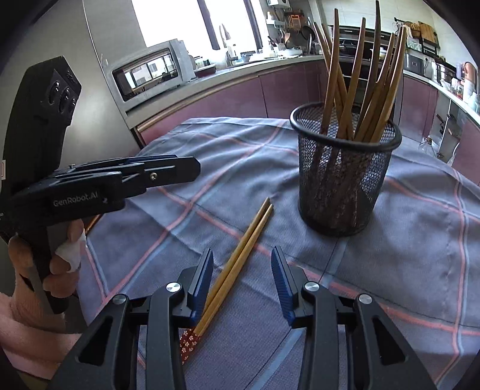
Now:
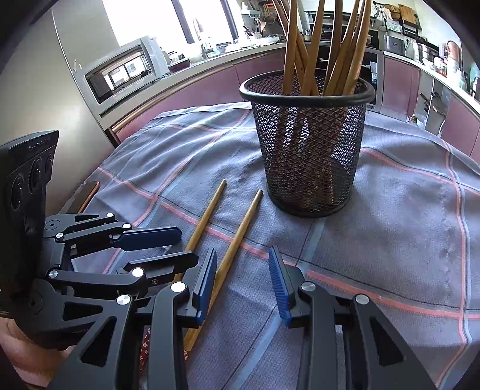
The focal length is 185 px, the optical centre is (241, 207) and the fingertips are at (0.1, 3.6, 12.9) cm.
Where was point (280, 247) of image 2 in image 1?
[309, 260]
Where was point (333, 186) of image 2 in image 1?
[357, 212]
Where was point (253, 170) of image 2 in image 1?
[286, 189]
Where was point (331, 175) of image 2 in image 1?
[356, 202]
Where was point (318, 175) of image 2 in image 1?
[346, 201]
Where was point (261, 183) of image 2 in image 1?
[293, 201]
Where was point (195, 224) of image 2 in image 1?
[233, 234]
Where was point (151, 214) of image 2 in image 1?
[186, 220]
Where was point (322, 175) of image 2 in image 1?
[349, 202]
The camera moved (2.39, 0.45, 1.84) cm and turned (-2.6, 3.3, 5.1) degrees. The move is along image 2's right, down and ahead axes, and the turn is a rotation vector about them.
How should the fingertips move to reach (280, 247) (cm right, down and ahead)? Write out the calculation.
Match in image 1: (309, 260)
Lens distortion: too large to triangulate
Depth by eye ≈ 13.0 cm
Right of the camera = (x - centre x) * depth / focal length = (280 - 241) * 13.0 / 185 = 2.7 cm
Down from the camera = (y - centre y) * depth / focal length = (247 - 207) * 13.0 / 185 = 2.8 cm
Offset = (right, down, depth) - fingertips = (2.7, 2.8, 13.0) - (0.1, 3.6, 12.9) = (2.6, -0.8, 0.1) cm
Between the fingers? maybe
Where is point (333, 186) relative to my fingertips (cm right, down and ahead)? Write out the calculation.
Match in image 1: (357, 212)
Lens distortion: too large to triangulate
Depth by eye ≈ 11.8 cm
Right of the camera ≈ 6.5 cm
Down from the camera ≈ -1.5 cm
Offset = (right, down, depth) - fingertips = (6.5, -1.5, 11.8) - (0.1, 3.6, 12.9) = (6.4, -5.1, -1.1) cm
Between the fingers? no
